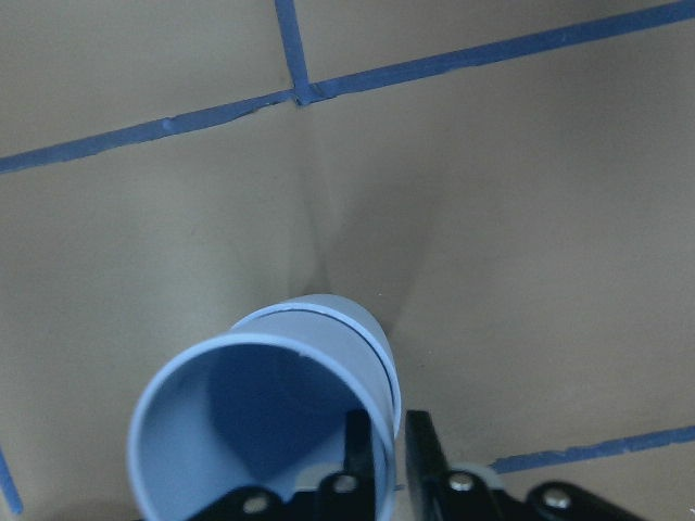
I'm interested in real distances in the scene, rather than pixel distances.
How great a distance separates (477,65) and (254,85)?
12.1 cm

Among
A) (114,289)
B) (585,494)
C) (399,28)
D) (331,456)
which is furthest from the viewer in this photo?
(114,289)

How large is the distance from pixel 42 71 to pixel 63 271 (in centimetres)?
11.4

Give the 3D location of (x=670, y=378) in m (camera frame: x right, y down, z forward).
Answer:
(0.184, 0.071, 0.291)

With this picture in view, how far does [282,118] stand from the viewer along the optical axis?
0.277 metres

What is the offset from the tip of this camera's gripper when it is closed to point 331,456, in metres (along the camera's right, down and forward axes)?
(-0.020, 0.022, 0.046)

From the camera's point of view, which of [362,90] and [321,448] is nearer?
[321,448]

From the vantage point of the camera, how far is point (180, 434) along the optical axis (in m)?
0.162

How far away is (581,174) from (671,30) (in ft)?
0.280

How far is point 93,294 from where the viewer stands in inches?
11.75

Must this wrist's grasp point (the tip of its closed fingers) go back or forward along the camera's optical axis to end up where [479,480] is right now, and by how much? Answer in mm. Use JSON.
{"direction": "back", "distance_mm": 44}

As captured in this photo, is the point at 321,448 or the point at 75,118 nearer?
the point at 321,448

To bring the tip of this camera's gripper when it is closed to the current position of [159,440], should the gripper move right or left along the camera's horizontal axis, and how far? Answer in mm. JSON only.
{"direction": "left", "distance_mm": 69}

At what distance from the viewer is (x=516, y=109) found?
271 millimetres

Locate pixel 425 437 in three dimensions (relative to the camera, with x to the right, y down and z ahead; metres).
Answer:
(0.019, 0.050, 0.138)

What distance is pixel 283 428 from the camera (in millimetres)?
212

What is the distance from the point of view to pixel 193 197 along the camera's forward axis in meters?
0.286

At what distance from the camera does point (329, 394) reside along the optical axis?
0.232m

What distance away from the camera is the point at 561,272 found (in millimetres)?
284

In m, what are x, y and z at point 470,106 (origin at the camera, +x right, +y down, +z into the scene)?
(0.063, -0.081, 0.272)

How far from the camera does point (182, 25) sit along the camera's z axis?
27.1 cm

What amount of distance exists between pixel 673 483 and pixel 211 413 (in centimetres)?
28.4

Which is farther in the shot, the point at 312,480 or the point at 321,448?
the point at 321,448

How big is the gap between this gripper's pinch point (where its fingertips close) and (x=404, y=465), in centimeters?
16.3

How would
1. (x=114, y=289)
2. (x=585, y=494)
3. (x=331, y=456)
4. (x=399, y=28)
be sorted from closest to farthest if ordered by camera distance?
(x=585, y=494) < (x=331, y=456) < (x=399, y=28) < (x=114, y=289)

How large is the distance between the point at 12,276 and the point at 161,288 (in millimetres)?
91

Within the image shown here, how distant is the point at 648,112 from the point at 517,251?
0.101 meters
